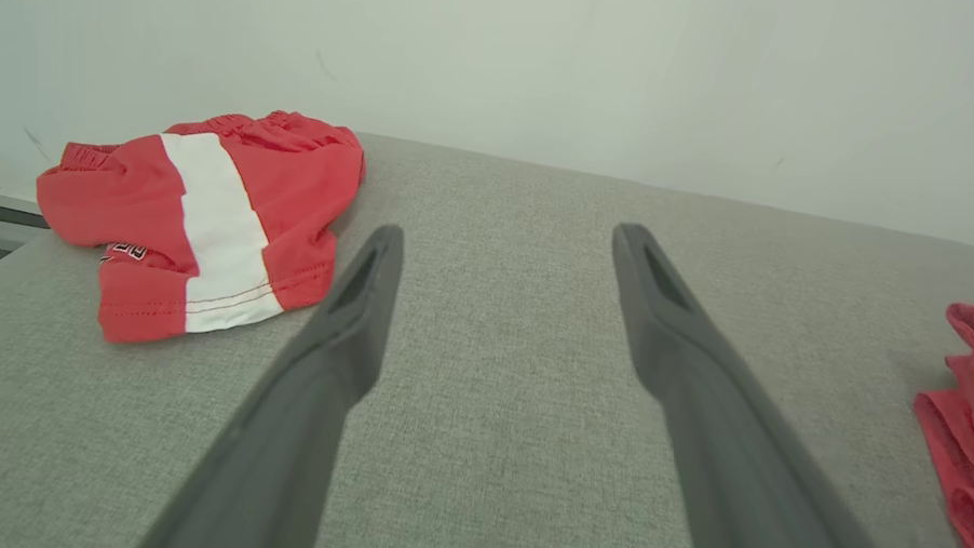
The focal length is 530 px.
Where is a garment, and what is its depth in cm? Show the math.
Pixel: (211, 199)
Opposite edges: (88, 246), (353, 199)
Apparent size = √((353 - 88)² + (246 - 199)²) = 269 px
Actual size ≈ 16.0 cm
Distance from the camera = focal length × actual size / apparent size = 530 × 16.0 / 269 = 31.5 cm
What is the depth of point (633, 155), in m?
0.65
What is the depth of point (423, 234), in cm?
35.2
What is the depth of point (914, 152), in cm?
60.8
